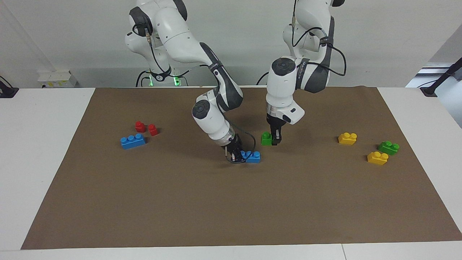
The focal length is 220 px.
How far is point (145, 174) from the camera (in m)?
0.926
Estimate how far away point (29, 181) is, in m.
0.900
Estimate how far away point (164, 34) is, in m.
0.748
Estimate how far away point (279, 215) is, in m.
0.848
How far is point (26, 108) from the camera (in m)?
1.116
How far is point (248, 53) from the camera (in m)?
1.825
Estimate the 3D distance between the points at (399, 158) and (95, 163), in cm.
134.6
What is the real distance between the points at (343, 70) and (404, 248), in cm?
160.7
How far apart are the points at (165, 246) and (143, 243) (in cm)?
7.7
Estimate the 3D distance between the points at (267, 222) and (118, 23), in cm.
160.8
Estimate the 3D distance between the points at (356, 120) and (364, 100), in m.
0.161
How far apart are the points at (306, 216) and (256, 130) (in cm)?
43.5
